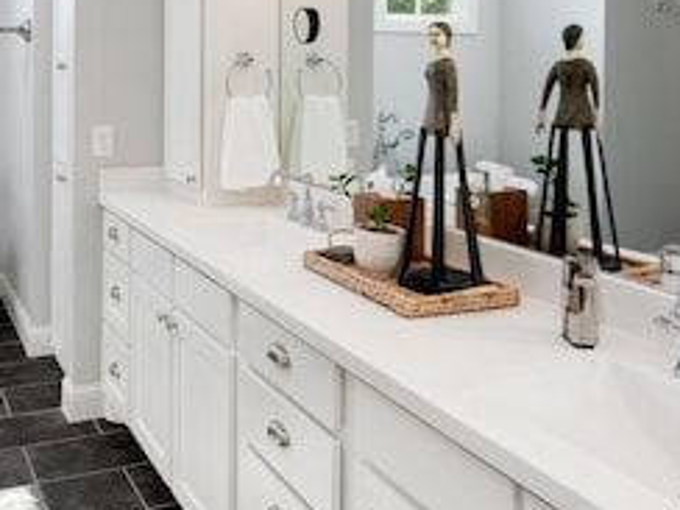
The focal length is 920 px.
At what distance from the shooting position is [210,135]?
10.4ft

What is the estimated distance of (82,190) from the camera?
11.2 ft

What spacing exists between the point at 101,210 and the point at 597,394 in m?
2.32

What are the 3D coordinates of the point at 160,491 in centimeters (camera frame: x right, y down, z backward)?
(-58, 75, -299)

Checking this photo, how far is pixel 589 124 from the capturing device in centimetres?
190

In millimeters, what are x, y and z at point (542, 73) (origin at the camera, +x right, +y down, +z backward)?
(429, -391, -1998)

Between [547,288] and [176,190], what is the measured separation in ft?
5.82

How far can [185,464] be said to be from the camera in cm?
259

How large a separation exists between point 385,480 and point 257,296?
587 millimetres

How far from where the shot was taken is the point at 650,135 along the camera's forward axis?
70.1 inches

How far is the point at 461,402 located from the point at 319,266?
0.87 m

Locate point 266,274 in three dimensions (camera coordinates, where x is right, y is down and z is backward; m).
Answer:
(-0.18, 0.04, -2.19)

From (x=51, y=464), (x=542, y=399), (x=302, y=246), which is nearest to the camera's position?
(x=542, y=399)

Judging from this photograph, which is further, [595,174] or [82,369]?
[82,369]

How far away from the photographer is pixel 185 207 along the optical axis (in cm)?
316

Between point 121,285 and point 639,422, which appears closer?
point 639,422

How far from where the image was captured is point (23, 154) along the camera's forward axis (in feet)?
14.7

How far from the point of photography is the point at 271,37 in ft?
10.4

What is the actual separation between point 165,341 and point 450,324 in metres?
1.15

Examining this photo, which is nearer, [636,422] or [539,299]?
[636,422]

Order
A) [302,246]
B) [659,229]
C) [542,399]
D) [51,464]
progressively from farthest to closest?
[51,464]
[302,246]
[659,229]
[542,399]

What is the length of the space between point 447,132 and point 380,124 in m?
0.67

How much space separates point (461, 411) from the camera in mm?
1336
